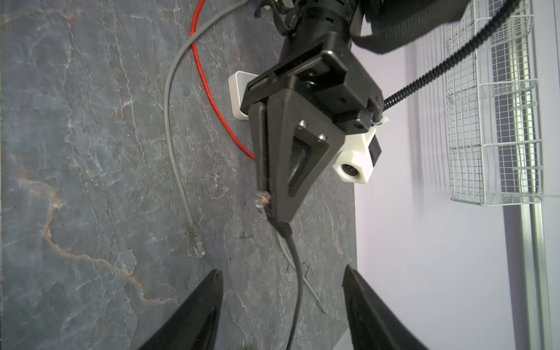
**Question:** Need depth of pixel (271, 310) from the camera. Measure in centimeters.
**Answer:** 37.6 centimeters.

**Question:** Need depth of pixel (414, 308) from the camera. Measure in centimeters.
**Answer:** 59.5 centimeters.

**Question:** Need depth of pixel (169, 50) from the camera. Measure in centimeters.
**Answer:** 26.3 centimeters.

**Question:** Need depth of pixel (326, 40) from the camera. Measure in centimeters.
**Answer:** 10.3 centimeters.

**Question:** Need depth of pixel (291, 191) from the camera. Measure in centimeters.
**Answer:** 14.4 centimeters.

